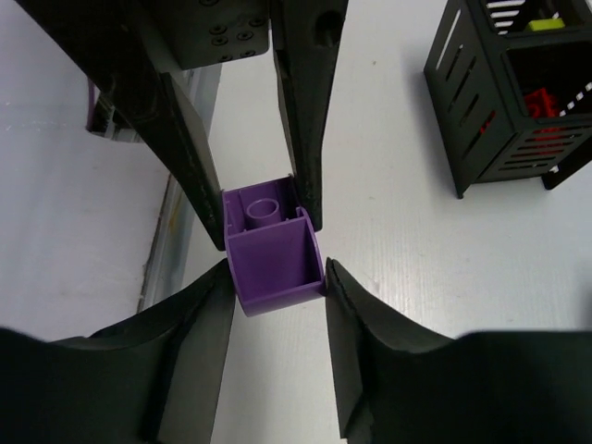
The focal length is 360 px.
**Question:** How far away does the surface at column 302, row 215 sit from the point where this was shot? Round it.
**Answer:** Around 0.14 m.

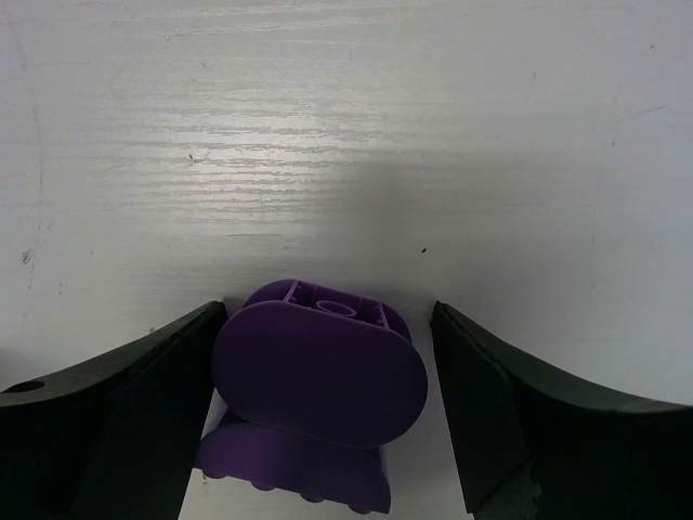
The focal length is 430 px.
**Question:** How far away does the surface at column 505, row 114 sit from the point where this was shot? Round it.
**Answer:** Around 0.14 m.

